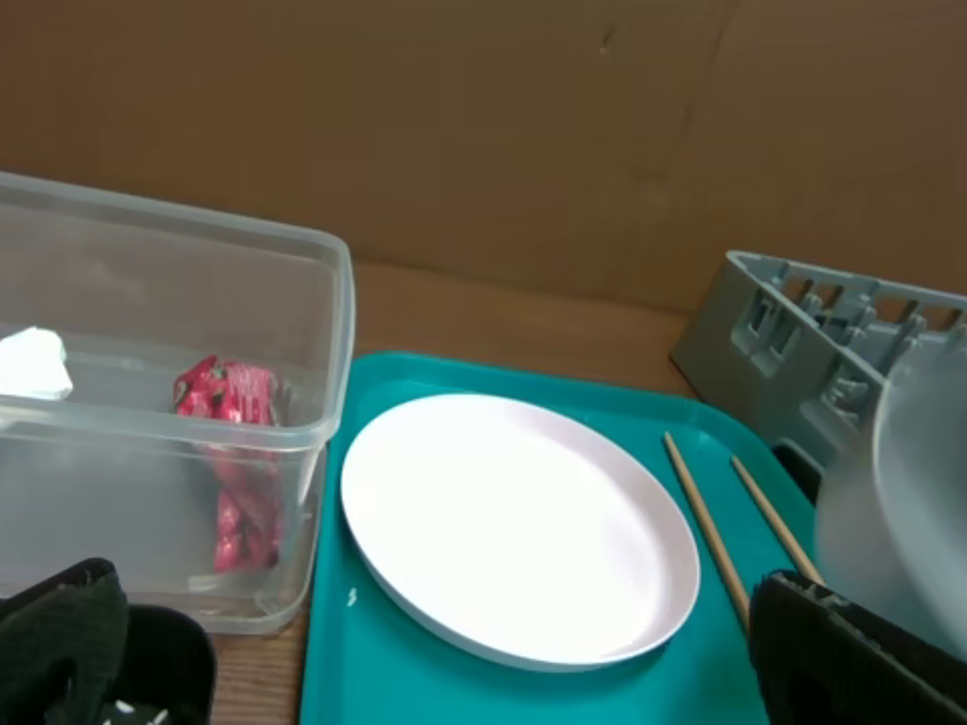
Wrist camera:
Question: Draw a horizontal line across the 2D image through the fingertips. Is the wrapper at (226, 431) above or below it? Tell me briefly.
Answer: In the 2D image, the wrapper at (226, 431) is above the fingertips.

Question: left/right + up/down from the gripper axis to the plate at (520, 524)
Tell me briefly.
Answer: Move 4.2 cm to the right and 15.7 cm down.

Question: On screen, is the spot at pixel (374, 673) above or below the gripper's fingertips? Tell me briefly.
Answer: The spot at pixel (374, 673) appears below the gripper's fingertips in the image.

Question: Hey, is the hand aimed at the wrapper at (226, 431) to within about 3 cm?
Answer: No.

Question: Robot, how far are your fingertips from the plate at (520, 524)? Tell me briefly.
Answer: I'd put it at 26.1 cm.

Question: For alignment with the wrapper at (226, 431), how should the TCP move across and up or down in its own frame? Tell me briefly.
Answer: Shift 6.8 cm to the left and 3.9 cm down.

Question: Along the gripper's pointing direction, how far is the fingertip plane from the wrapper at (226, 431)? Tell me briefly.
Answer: Looks like 10.6 cm.

